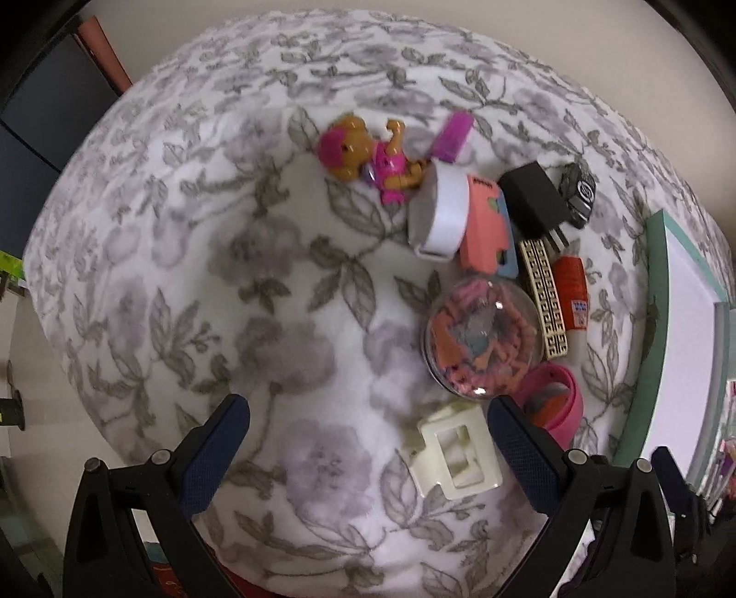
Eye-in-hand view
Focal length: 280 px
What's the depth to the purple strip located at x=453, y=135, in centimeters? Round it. 18 cm
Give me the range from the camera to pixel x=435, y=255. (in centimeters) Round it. 16 cm
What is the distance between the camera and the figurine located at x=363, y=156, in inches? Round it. 6 in
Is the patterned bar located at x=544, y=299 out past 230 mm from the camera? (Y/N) N
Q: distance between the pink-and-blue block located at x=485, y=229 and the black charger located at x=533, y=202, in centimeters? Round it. 5 cm
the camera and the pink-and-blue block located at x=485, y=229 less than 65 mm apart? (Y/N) N
